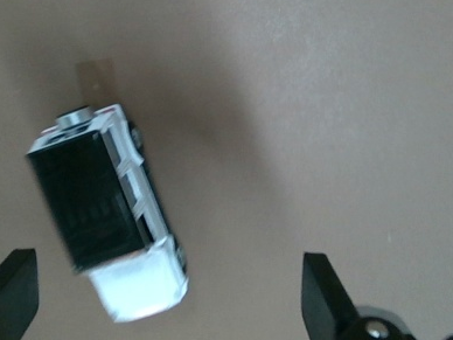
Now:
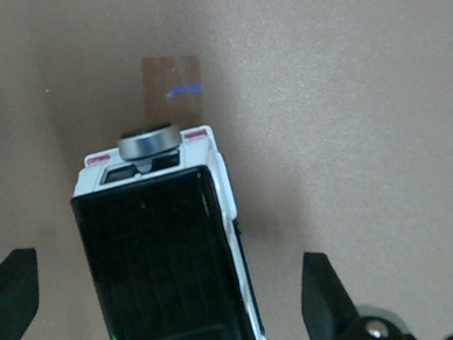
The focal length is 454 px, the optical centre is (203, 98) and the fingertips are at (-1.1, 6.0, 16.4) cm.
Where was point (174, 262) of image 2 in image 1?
[87, 186]
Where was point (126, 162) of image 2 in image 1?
[61, 132]
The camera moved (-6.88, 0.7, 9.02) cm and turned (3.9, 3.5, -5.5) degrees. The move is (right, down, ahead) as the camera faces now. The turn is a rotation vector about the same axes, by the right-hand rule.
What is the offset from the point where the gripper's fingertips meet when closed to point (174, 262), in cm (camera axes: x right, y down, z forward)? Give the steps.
Match in image 1: (87, 186)
Lens distortion: small
With the camera's turn undone = (87, 186) rotated by (-3.9, -3.5, 5.5) degrees = (45, 207)
Disparity in x = 45 - 174 = -129 px
Pixels from centre = 45 - 203 = -158 px
Depth = (focal length * move right - pixels from centre * move ahead) / disparity = (454 * (-6.88) - (-158) * 9.02) / (-129) = (-3123.52 - (-1425.16)) / (-129) = -1698.36 / (-129) = 13.2 cm
Right of the camera = (x - centre x) * depth / focal length = (174 - 203) * 13.2 / 454 = -0.8 cm
Down from the camera = (y - centre y) * depth / focal length = (262 - 98) * 13.2 / 454 = 4.8 cm
Offset = (right, down, depth) - fingertips = (-0.8, 4.8, 13.2) - (-1.1, 6.0, 16.4) = (0.3, -1.2, -3.2) cm
Would closing now pinch that exact spot? maybe
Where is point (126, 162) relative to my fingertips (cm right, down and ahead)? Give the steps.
Match in image 1: (61, 132)
Lens distortion: small
With the camera's turn undone = (61, 132) rotated by (-3.9, -3.5, 5.5) degrees = (25, 149)
Disparity in x = 25 - 126 = -101 px
Pixels from centre = 25 - 203 = -178 px
Depth = (focal length * move right - pixels from centre * move ahead) / disparity = (454 * (-6.88) - (-178) * 9.02) / (-101) = (-3123.52 - (-1605.56)) / (-101) = -1517.96 / (-101) = 15.0 cm
Right of the camera = (x - centre x) * depth / focal length = (126 - 203) * 15.0 / 454 = -2.5 cm
Down from the camera = (y - centre y) * depth / focal length = (162 - 98) * 15.0 / 454 = 2.1 cm
Offset = (right, down, depth) - fingertips = (-2.5, 2.1, 15.0) - (-1.1, 6.0, 16.4) = (-1.4, -3.9, -1.4) cm
Would closing now pinch that exact spot? no
